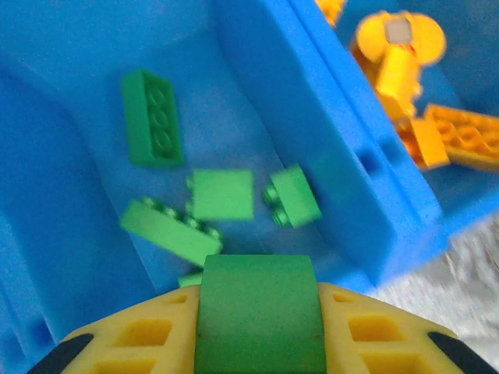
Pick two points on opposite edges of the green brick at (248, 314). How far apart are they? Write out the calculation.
Actual size ≈ 2.9 cm
Edges: (198, 314), (321, 314)
Size in the image = 321 - 198 = 123 px
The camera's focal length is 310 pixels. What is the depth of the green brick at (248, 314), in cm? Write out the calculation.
Depth = focal length * actual size / size in the image = 310 * 2.9 / 123 = 7.3 cm
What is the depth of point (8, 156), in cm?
14.0
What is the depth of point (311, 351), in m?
0.069
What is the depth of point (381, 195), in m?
0.122
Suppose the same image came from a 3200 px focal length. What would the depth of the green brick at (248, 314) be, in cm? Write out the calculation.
Depth = focal length * actual size / size in the image = 3200 * 2.9 / 123 = 75.4 cm
